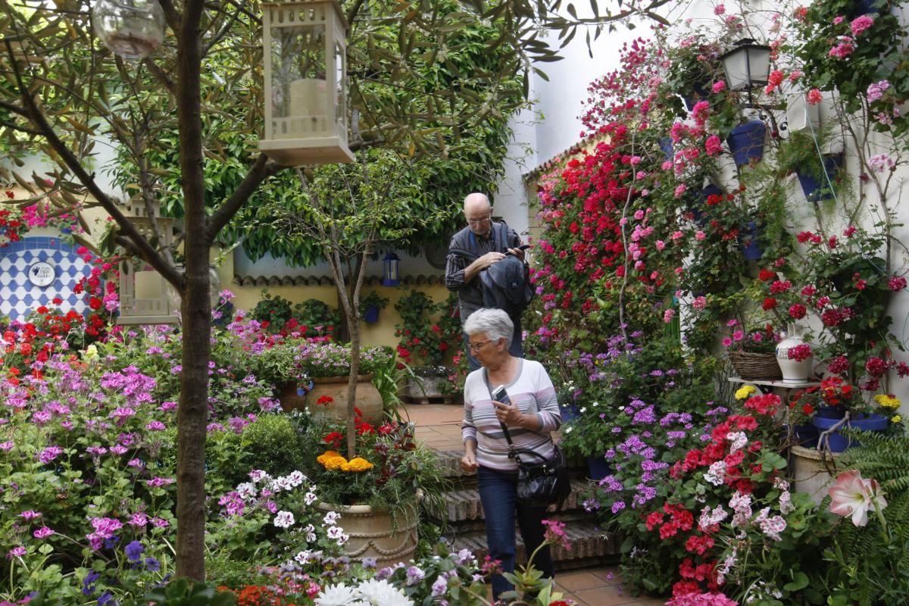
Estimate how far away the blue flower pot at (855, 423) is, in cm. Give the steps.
Edge pixels: (812, 419), (888, 428)
True size ≈ 37.9 cm
Size in the image = √((888 - 812)² + (428 - 419)²) = 77 px
Focal length ≈ 720 px
Distance = focal length · true size / size in the image = 720 · 37.9 / 77 = 354.4 cm
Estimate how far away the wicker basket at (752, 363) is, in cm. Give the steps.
Edge pixels: (732, 365), (779, 365)
True size ≈ 27.8 cm
Size in the image = 779 - 732 = 47 px
Distance = focal length · true size / size in the image = 720 · 27.8 / 47 = 425.9 cm
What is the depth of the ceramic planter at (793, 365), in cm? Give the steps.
Edge pixels: (790, 324), (796, 383)
True size ≈ 33.1 cm
Size in the image = √((796 - 790)² + (383 - 324)²) = 59 px
Distance = focal length · true size / size in the image = 720 · 33.1 / 59 = 403.9 cm
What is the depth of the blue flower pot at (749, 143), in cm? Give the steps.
Edge pixels: (747, 120), (747, 164)
True size ≈ 27.8 cm
Size in the image = 164 - 120 = 44 px
Distance = focal length · true size / size in the image = 720 · 27.8 / 44 = 454.9 cm
